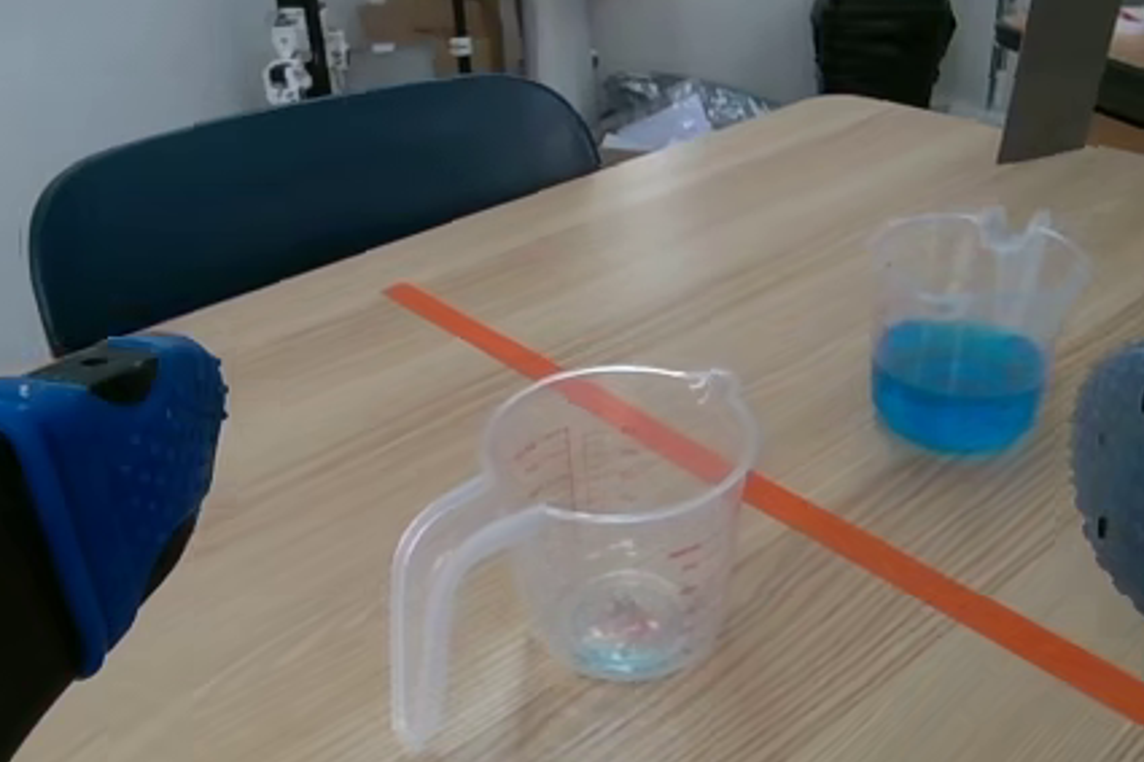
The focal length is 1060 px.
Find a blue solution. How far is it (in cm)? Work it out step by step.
Location: (959, 386)
Edge pixels: (873, 387), (1043, 387)
Apparent size = 1043 - 873 = 170 px
Actual size ≈ 7.3 cm
Depth = focal length * actual size / apparent size = 1060 * 7.3 / 170 = 45.5 cm
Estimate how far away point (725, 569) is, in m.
0.366
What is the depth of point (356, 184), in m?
0.786
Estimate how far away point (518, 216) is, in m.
0.773
